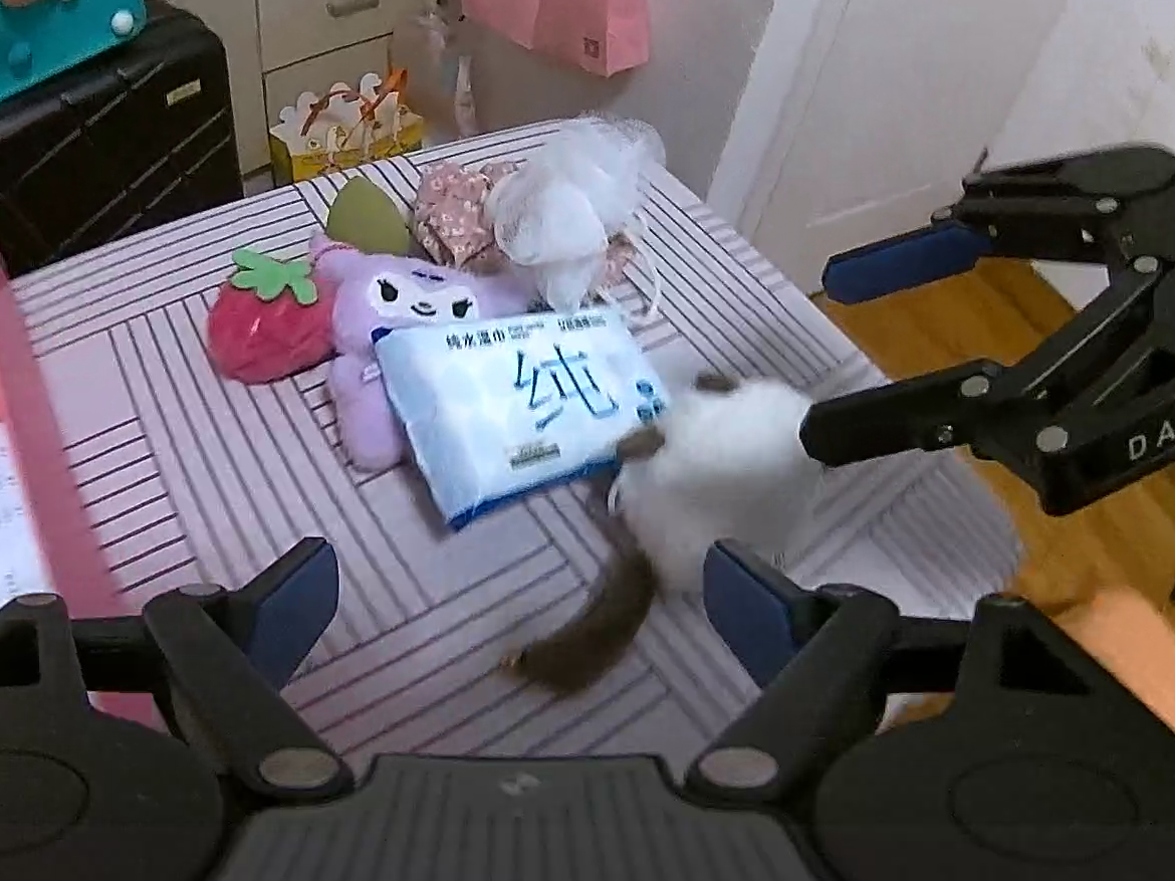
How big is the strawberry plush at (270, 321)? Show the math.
Actual span ≈ 5.4 cm
Edge pixels: (270, 257), (270, 381)
Span in pixels = 381 - 257 = 124 px
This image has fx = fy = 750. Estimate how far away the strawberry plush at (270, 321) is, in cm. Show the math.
Distance from the camera = focal length × actual span / span in pixels = 750 × 5.4 / 124 = 32.7 cm
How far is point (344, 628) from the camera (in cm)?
25.5
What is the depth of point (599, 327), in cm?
33.3
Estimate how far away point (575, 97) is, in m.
1.053
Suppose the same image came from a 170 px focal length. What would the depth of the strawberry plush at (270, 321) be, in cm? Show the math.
Distance from the camera = focal length × actual span / span in pixels = 170 × 5.4 / 124 = 7.4 cm
